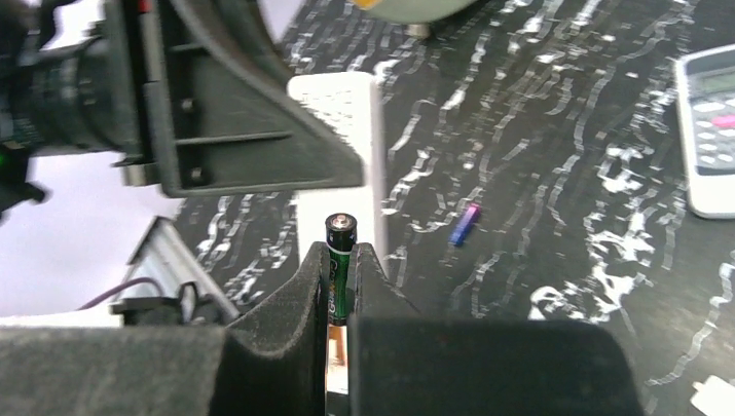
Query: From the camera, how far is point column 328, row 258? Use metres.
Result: 0.13 metres
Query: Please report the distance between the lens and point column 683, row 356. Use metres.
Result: 0.30 metres
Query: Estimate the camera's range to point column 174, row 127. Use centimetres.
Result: 18 centimetres
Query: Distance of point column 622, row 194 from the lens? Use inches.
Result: 14 inches
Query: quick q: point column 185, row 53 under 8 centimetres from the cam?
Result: No
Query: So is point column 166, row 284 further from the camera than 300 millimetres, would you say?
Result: Yes
